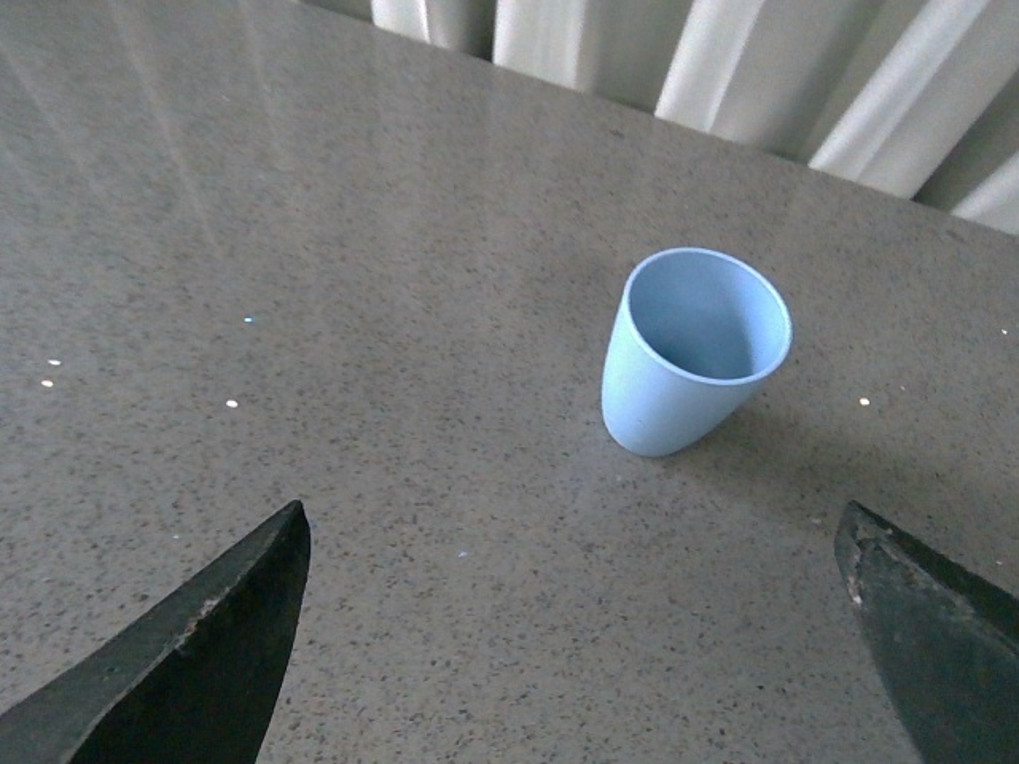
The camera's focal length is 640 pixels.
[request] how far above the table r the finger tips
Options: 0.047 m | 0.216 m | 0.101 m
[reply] 0.216 m
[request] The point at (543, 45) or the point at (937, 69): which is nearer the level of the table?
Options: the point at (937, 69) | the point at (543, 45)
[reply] the point at (543, 45)
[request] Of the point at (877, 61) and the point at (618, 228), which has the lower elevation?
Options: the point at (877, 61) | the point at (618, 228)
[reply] the point at (618, 228)
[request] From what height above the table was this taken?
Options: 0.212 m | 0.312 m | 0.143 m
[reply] 0.312 m
